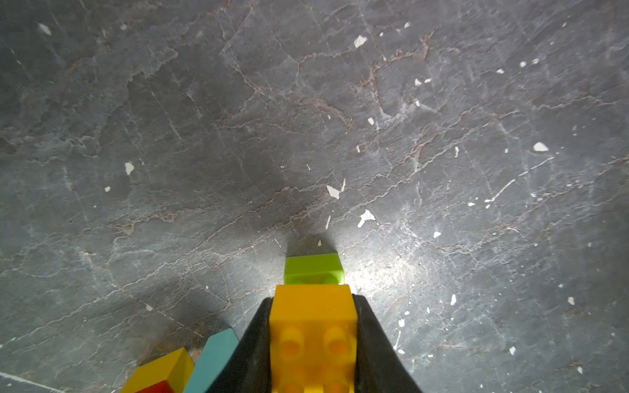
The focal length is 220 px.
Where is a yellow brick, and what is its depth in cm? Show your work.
Location: (313, 320)
Opposite edges: (271, 338), (356, 338)
Apparent span = 356 − 271 = 85 px
True span ≈ 2.9 cm
Depth = focal length × true span / apparent span = 220 × 2.9 / 85 = 7.5 cm
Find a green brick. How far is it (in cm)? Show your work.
Location: (311, 269)
Opposite edges: (284, 268), (342, 268)
Apparent span = 342 − 284 = 58 px
True span ≈ 3.1 cm
Depth = focal length × true span / apparent span = 220 × 3.1 / 58 = 11.8 cm
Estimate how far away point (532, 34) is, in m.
0.118
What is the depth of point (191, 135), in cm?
11.5
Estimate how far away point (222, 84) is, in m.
0.112
